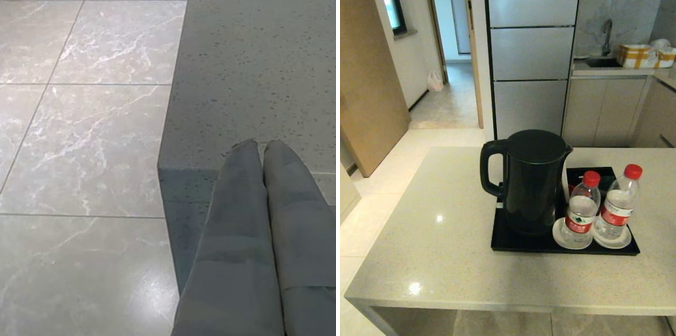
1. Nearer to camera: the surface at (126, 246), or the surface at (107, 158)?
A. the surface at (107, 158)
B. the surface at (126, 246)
B
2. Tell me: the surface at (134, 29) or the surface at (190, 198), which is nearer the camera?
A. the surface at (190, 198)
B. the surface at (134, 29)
A
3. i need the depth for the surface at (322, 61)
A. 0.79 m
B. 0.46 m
B
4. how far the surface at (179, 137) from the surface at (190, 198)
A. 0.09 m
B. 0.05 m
B
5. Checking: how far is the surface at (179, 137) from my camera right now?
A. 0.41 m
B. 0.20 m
A
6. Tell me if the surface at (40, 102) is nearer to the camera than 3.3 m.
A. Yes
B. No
A
